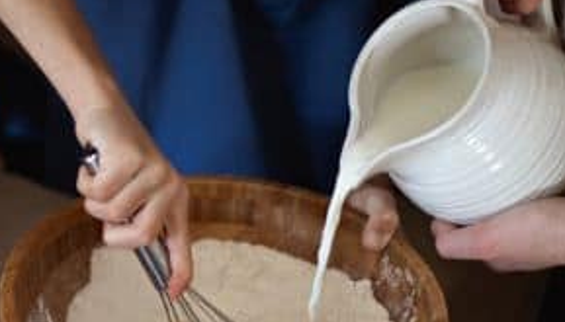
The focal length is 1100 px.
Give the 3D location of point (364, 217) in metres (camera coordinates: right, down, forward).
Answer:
(0.08, 0.06, 1.08)

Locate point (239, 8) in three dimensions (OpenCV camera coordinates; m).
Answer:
(-0.05, -0.18, 1.32)

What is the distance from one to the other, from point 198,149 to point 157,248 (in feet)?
1.15

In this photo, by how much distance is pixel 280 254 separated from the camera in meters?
1.12

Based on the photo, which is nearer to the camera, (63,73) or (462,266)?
(63,73)

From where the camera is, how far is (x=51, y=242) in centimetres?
101

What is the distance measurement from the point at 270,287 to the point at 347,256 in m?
0.08

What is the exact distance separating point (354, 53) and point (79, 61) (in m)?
0.49

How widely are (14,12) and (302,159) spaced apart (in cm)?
55

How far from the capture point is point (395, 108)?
104 centimetres

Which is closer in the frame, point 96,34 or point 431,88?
point 431,88

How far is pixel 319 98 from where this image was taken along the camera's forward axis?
1383 mm

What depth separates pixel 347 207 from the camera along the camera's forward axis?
1094 mm

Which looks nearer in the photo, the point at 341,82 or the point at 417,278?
the point at 417,278

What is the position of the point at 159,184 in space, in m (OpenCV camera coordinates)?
(-0.10, 0.02, 0.90)

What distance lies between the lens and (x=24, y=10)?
0.95 metres

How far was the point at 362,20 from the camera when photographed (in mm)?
1342

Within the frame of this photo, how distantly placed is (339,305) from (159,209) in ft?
0.85

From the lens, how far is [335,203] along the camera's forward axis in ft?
3.28

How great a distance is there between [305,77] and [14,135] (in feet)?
1.54

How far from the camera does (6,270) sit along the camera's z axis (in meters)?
0.94
